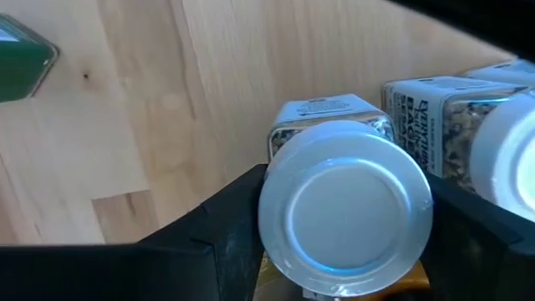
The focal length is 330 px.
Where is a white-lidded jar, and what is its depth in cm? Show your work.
Pixel: (346, 199)
Endpoints: (259, 209), (431, 209)
Size in the image = 431 - 259 = 172 px
True size ≈ 4.4 cm
Depth = focal length × true size / size in the image = 330 × 4.4 / 172 = 8.4 cm
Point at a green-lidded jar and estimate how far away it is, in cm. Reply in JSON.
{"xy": [18, 54], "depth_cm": 18.2}
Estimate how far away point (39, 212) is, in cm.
23.7
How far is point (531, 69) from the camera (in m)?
0.160
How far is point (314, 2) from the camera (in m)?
0.186
